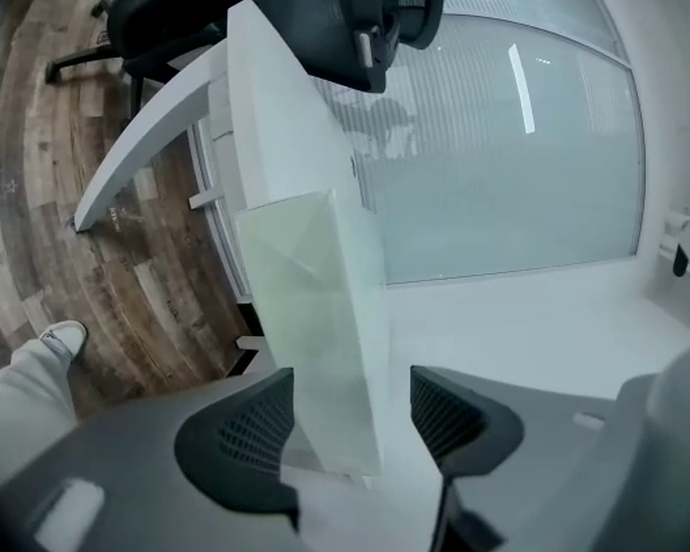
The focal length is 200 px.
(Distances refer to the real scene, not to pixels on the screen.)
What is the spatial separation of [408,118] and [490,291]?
738 millimetres

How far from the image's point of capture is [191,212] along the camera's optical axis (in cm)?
72.8

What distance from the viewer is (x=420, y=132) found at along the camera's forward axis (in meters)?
0.539

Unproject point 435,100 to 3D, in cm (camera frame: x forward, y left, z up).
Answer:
(47.9, -28.8, 58.5)

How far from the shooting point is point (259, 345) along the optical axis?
902mm

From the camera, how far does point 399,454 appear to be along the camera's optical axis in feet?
1.406

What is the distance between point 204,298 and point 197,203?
0.408 m

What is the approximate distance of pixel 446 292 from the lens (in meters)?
0.747

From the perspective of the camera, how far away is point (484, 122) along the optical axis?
18.45 inches

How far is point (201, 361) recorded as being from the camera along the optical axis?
0.716 m

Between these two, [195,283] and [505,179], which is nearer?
[505,179]

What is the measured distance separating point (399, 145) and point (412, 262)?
42.4 centimetres

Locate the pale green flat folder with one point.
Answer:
(316, 323)

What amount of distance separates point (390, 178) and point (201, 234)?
2.720 feet

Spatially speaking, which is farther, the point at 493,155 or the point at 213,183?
the point at 213,183

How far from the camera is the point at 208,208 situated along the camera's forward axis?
0.772 metres

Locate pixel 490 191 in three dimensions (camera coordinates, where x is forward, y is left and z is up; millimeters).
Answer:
(560, -511, 302)
